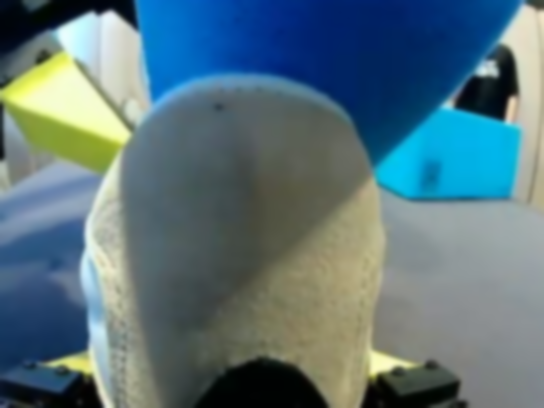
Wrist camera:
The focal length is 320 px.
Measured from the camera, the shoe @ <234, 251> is 0.050 m away.
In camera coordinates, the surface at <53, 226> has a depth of 0.287 m.
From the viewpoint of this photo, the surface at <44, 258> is 0.220 m away.
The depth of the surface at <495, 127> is 0.449 m.
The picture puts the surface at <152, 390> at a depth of 0.048 m.
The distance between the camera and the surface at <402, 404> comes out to 0.065 m.
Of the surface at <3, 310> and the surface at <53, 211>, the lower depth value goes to the surface at <3, 310>.
